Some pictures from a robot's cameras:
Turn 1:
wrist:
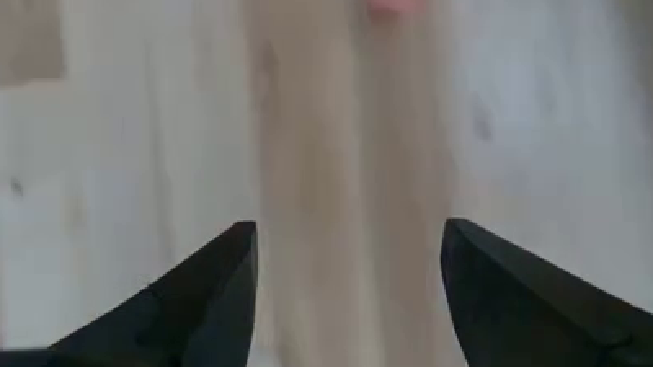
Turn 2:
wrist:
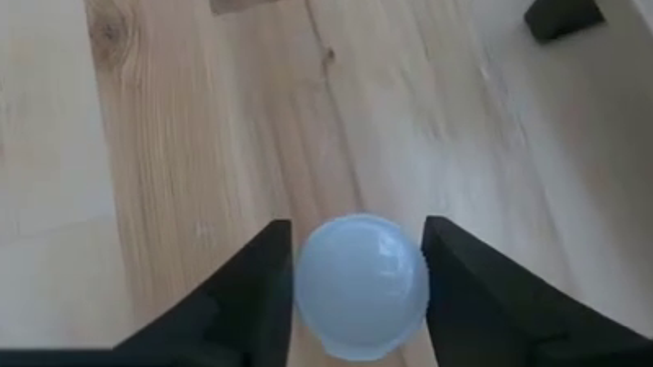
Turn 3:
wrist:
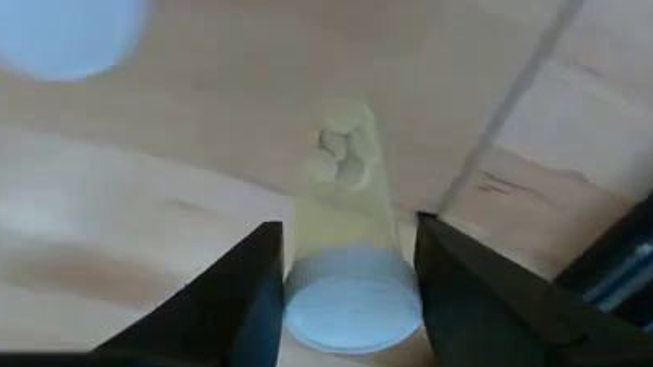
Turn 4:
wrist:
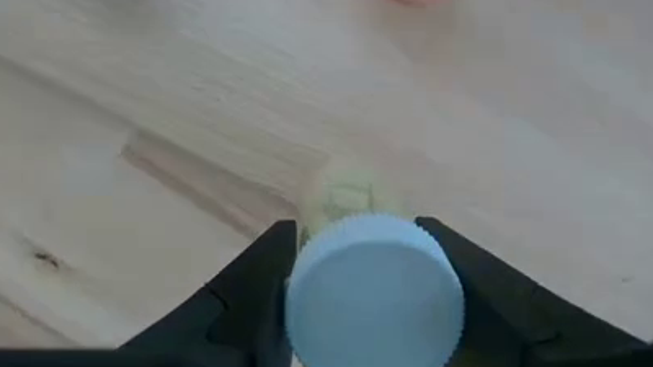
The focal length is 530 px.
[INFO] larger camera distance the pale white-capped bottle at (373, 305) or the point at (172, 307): The point at (172, 307)
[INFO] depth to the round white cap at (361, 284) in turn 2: 10.1 cm
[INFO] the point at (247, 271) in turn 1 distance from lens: 9.2 cm
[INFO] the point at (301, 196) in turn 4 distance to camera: 17.4 cm
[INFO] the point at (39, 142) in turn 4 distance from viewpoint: 20.7 cm
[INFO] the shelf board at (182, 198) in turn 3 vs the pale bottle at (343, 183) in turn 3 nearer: The pale bottle
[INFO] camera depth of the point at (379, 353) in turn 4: 8.0 cm
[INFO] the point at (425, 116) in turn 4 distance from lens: 17.3 cm
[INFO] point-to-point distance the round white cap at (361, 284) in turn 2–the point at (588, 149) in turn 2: 10.2 cm
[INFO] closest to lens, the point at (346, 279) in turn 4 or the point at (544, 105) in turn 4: The point at (346, 279) in turn 4
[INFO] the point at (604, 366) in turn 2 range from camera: 5.3 cm
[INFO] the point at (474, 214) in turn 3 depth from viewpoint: 26.8 cm
